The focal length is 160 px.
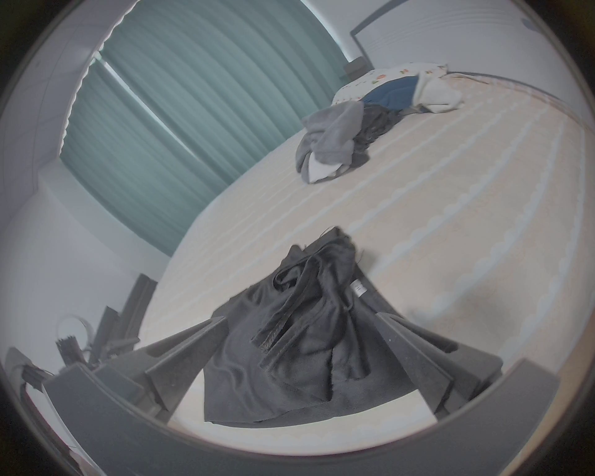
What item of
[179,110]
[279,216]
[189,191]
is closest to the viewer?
[279,216]

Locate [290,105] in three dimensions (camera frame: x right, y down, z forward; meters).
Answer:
(-0.058, -1.175, 1.174)

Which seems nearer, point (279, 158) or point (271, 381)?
point (271, 381)

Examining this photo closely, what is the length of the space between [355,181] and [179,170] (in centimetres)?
183.5

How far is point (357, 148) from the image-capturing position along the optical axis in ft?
1.005

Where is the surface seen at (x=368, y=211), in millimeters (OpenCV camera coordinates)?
(110, -41, 234)

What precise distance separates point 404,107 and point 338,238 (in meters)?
0.453

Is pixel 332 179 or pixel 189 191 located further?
pixel 189 191

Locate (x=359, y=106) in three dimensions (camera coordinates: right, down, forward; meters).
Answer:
(0.152, -0.321, 0.308)

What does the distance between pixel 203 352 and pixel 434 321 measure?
6.96 inches

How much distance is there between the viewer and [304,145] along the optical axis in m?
0.418

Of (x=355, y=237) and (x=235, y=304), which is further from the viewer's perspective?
(x=235, y=304)

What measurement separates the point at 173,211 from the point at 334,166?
210.5 cm

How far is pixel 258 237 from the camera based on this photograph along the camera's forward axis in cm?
38.6

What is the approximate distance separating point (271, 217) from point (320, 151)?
19.9 centimetres

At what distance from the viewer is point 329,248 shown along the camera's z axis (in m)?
0.186

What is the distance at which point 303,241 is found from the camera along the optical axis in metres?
0.280

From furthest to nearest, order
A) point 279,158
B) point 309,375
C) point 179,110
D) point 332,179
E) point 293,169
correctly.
point 179,110 → point 279,158 → point 293,169 → point 332,179 → point 309,375

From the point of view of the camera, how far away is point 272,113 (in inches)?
47.26

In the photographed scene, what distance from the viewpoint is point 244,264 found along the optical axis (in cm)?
35.1

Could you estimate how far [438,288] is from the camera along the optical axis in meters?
0.121

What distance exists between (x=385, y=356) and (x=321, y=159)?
0.347 meters

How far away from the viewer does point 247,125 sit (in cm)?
123.4
